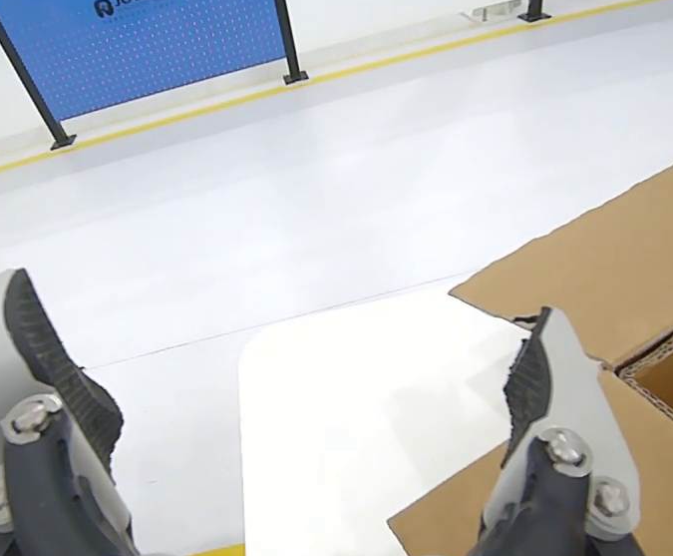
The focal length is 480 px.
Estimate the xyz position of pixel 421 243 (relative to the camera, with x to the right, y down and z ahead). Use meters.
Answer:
(0.267, -0.110, 1.556)

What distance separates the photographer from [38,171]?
2369 millimetres

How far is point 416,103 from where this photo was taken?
90.07 inches

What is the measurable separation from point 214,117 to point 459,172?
4.571ft

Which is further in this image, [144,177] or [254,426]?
[144,177]

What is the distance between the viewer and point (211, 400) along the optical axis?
3.983 feet

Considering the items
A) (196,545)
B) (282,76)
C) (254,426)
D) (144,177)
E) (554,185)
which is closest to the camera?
(254,426)

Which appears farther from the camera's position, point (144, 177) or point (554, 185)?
point (144, 177)

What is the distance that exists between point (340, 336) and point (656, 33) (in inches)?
111.87

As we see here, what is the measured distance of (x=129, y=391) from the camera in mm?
1260

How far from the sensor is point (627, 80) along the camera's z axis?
2185 millimetres

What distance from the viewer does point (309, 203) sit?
1812mm

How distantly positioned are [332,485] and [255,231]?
137.9cm

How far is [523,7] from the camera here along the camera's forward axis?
9.344 feet

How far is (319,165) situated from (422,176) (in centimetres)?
43.1

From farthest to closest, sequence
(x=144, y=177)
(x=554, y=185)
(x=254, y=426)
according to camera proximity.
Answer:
(x=144, y=177) → (x=554, y=185) → (x=254, y=426)

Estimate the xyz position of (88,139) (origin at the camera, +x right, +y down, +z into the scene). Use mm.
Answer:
(-1412, -794, 2593)

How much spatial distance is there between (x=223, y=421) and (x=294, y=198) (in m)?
0.96

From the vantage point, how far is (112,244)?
70.48 inches

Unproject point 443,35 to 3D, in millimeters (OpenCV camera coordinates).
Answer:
(617, -1404, 2833)

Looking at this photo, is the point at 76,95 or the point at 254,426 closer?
the point at 254,426

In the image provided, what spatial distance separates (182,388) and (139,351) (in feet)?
0.72

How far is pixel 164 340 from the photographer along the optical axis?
1.38 m
